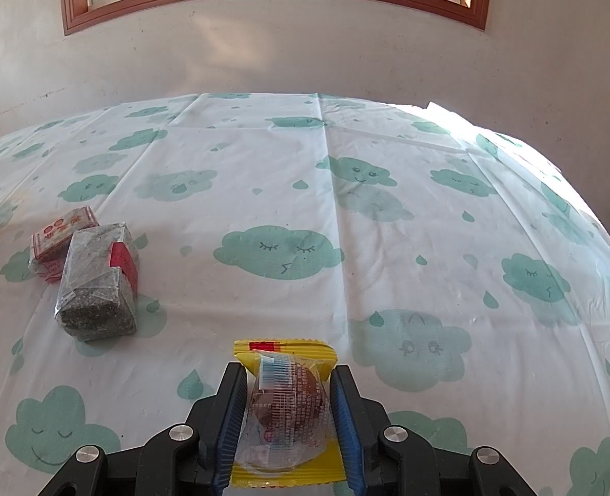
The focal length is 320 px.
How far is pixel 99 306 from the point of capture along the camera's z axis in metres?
0.11

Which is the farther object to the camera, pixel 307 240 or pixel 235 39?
pixel 235 39

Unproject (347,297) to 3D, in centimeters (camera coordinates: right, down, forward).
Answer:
(2.1, 2.5, 15.8)

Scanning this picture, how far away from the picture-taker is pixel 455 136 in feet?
1.21

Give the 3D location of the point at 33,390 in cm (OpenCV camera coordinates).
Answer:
(-13.3, 6.4, 9.9)

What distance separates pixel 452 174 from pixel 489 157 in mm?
106

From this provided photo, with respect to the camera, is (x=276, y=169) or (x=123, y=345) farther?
(x=276, y=169)

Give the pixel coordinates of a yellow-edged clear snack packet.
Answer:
(287, 406)

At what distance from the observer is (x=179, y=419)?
10.5 cm

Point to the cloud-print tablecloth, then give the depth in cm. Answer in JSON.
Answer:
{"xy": [336, 200], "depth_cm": 22.3}

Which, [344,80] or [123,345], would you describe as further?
[344,80]

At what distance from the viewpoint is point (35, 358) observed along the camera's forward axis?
11.2 centimetres

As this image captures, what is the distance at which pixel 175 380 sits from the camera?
11.8 cm

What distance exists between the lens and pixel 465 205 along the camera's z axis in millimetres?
239

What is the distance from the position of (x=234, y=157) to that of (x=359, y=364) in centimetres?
20.7

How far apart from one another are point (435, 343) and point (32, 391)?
0.20m

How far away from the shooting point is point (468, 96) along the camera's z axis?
94.7cm

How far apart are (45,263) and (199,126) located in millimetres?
238

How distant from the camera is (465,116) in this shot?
3.270 ft
